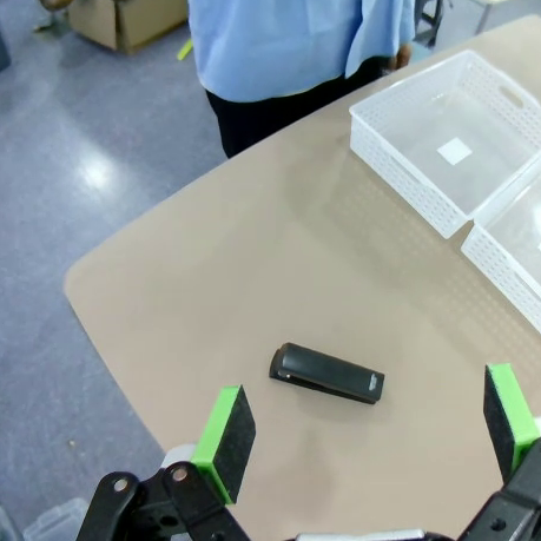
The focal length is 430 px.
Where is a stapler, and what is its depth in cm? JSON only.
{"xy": [327, 375], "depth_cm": 41.3}
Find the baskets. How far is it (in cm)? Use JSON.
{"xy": [397, 176], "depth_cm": 54.8}
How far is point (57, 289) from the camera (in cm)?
133.5
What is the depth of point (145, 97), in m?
1.769
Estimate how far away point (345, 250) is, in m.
0.530
